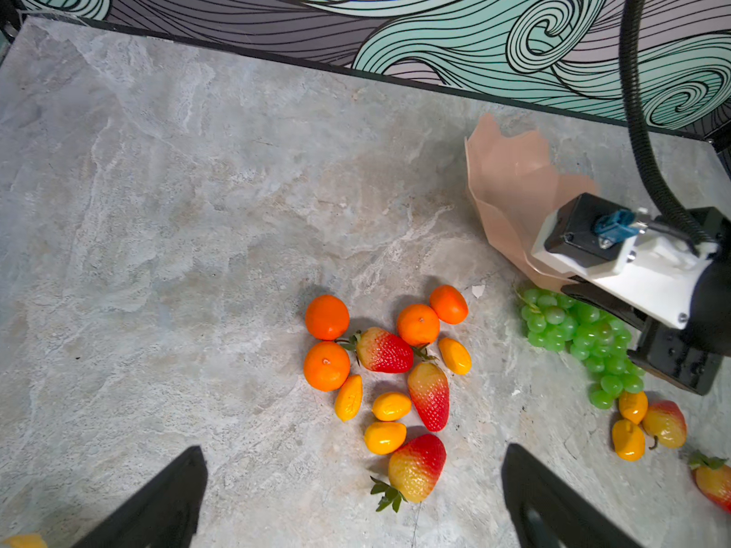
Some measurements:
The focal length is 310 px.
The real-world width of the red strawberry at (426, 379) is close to 3.6 cm.
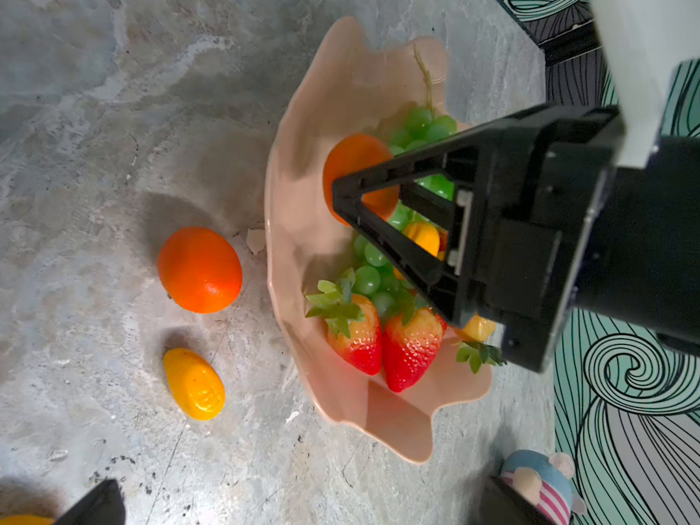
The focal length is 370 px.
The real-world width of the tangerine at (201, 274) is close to 4.1 cm.
